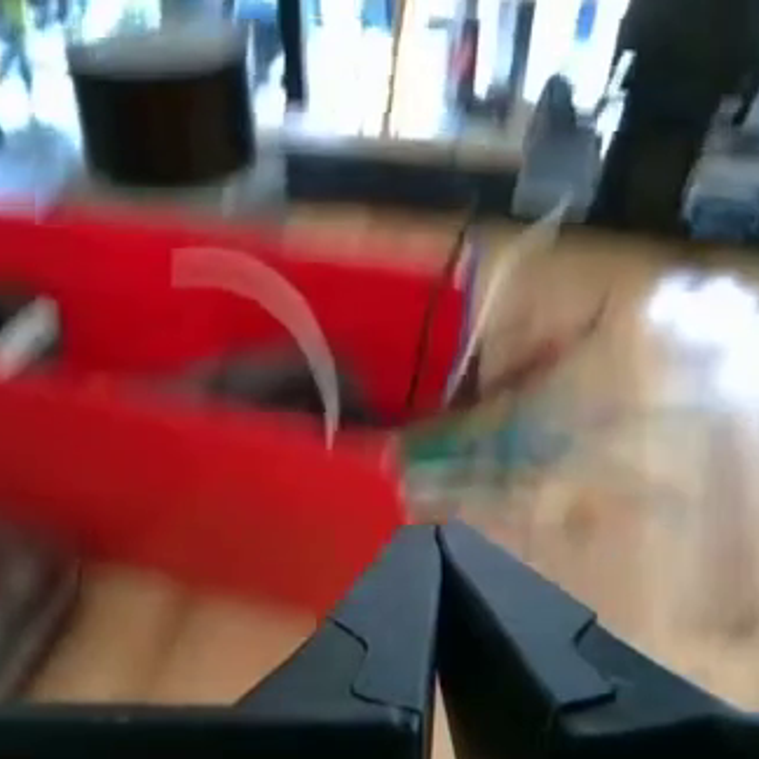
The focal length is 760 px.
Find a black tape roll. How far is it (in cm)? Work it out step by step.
Position in the image: (160, 80)
Edges: (81, 118), (249, 100)
Size in pixels = sqrt((249 - 81)**2 + (118 - 100)**2) = 169 px
Physical size ~ 9.1 cm
Depth = focal length * physical size / size in pixels = 760 * 9.1 / 169 = 40.9 cm
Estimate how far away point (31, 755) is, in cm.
3.5
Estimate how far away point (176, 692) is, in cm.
24.8
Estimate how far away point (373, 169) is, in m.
0.537
